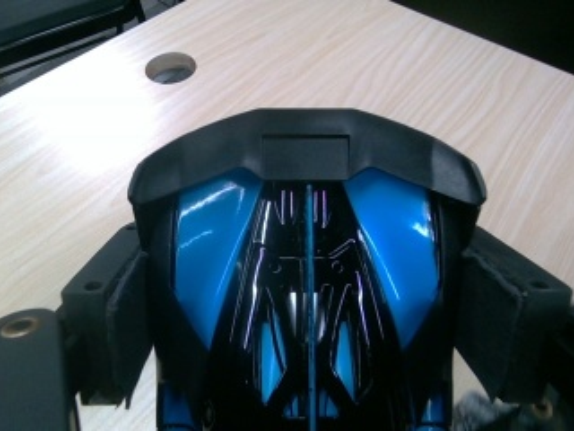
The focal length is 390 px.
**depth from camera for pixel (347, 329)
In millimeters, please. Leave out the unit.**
75

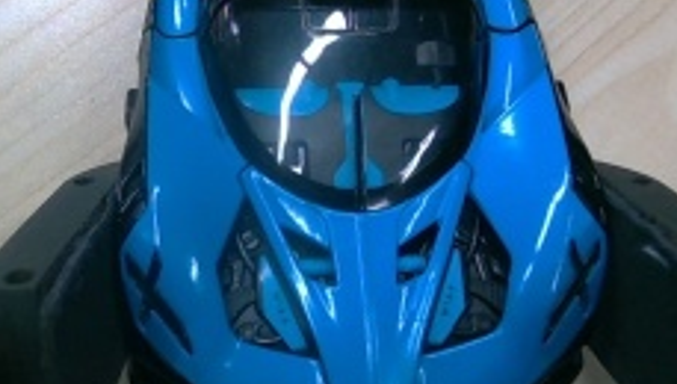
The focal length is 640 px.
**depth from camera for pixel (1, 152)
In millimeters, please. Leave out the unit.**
114

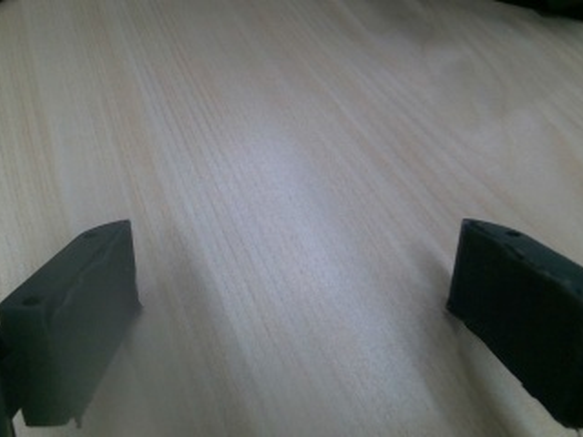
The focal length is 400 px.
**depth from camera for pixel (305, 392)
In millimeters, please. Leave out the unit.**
92

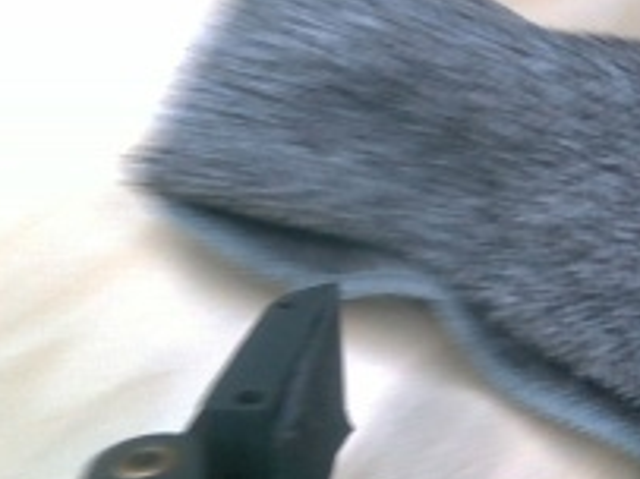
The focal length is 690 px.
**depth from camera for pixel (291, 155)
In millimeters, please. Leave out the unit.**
119

